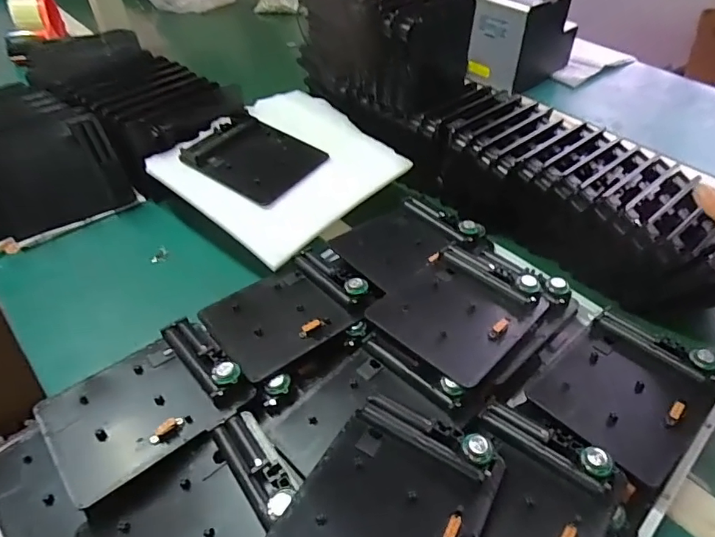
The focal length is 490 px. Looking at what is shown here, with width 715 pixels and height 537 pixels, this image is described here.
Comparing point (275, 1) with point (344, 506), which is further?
point (275, 1)

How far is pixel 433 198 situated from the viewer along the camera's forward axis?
2.105 feet

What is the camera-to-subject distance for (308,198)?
1.783 ft

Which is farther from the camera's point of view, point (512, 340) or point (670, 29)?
point (670, 29)

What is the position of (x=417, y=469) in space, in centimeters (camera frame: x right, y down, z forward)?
(4.1, 13.8, 33.3)

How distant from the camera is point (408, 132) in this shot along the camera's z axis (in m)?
0.62

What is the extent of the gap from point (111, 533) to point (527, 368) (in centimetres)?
33.9

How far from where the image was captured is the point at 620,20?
2.18m

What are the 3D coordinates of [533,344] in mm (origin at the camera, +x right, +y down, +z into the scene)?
(152, 66, 414)

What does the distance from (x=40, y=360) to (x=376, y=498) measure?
1.136 feet

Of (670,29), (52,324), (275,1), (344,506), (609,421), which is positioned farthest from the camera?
(670,29)

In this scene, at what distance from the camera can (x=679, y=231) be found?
0.45 m

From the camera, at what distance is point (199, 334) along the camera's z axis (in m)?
0.44

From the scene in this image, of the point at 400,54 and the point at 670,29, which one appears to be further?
the point at 670,29

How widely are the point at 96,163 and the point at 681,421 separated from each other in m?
0.65

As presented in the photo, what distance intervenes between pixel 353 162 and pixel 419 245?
0.14 metres

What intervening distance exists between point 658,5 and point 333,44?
6.934 ft

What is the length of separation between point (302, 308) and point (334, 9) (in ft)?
1.29

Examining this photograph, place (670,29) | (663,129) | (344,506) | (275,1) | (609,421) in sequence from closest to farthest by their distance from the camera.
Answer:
(344,506), (609,421), (663,129), (275,1), (670,29)

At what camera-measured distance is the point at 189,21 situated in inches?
46.46

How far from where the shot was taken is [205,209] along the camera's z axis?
52.1 cm

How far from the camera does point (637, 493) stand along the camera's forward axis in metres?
0.34

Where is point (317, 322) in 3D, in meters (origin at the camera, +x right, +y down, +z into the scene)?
(-0.034, 0.047, 0.428)
